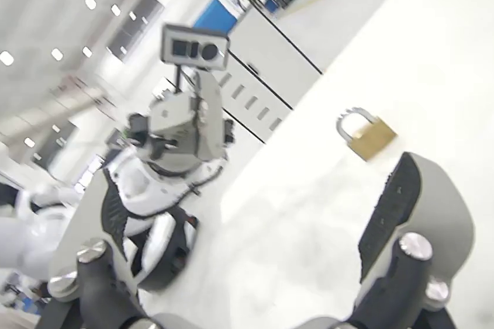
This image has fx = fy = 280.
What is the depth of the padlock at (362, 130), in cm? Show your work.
Real span ≈ 4.2 cm
Edges: (348, 145), (377, 117)
Span in the image = √((377 - 348)² + (145 - 117)²) = 40 px
Distance from the camera = focal length · real span / span in the image = 280 · 4.2 / 40 = 29.4 cm
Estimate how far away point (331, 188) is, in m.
0.34
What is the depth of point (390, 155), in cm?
28.7
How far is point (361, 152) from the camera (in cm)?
30.9
